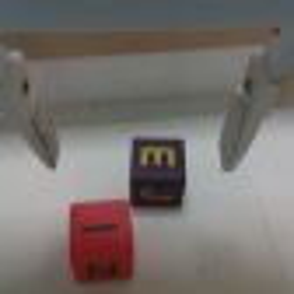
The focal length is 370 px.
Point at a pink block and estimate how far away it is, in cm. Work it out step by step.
Pixel: (103, 239)
Edges: (71, 241), (131, 241)
Size in the image = 131 - 71 = 60 px
Real size ≈ 3.0 cm
Depth = focal length · real size / size in the image = 370 · 3.0 / 60 = 18.5 cm
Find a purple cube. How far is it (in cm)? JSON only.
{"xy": [162, 173], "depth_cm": 22.4}
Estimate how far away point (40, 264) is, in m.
0.221
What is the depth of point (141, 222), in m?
0.239
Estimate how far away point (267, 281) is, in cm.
21.8
